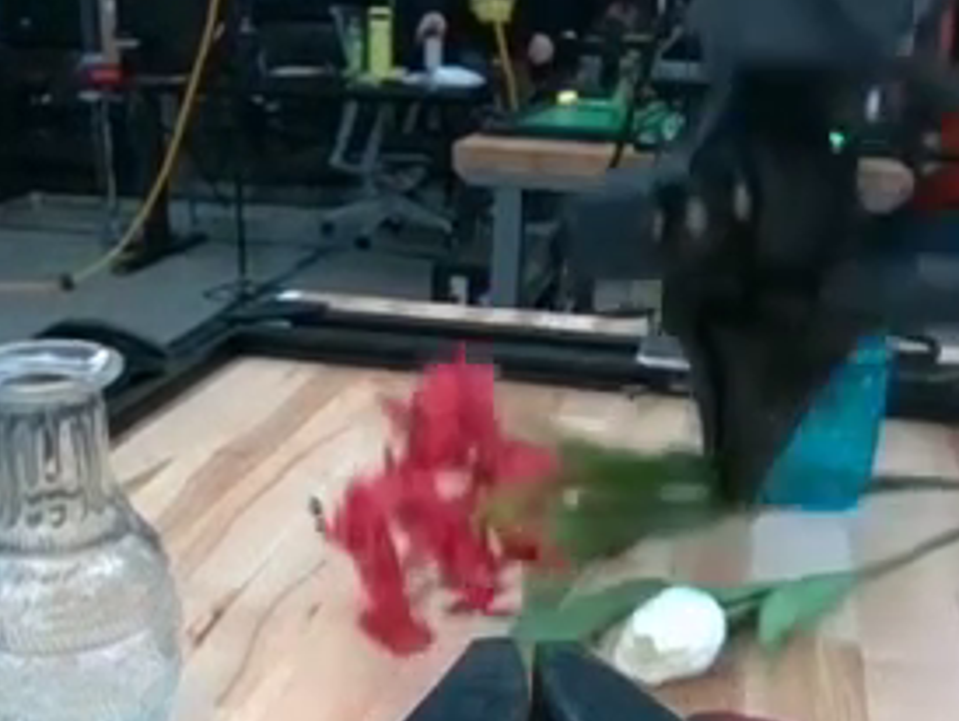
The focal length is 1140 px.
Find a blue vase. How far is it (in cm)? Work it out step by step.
Position in the image: (817, 477)
Endpoints: (800, 508), (890, 366)
Size in pixels = √((890 − 800)² + (508 − 366)²) = 168 px
Actual size ≈ 8.2 cm
Distance = focal length × actual size ÷ size in pixels = 1140 × 8.2 ÷ 168 = 55.6 cm
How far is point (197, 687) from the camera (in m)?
0.426
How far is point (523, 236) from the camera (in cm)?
208.2
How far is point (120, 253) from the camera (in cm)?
460.2
